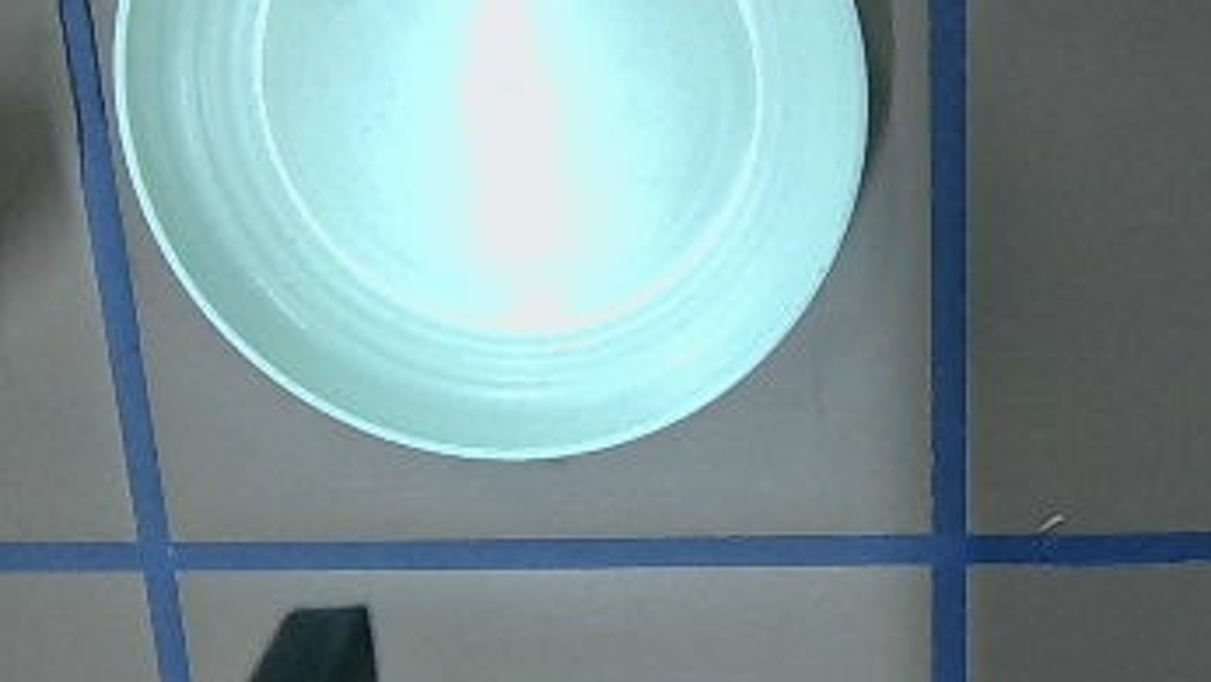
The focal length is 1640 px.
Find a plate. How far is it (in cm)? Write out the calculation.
Position in the image: (491, 71)
Endpoints: (117, 82), (866, 82)
Span in the image = 866 - 117 = 749 px
Real span ~ 19.6 cm
Distance = focal length * real span / span in the image = 1640 * 19.6 / 749 = 42.9 cm
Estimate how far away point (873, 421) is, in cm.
46.7
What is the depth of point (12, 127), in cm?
46.0
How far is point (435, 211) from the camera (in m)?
0.451
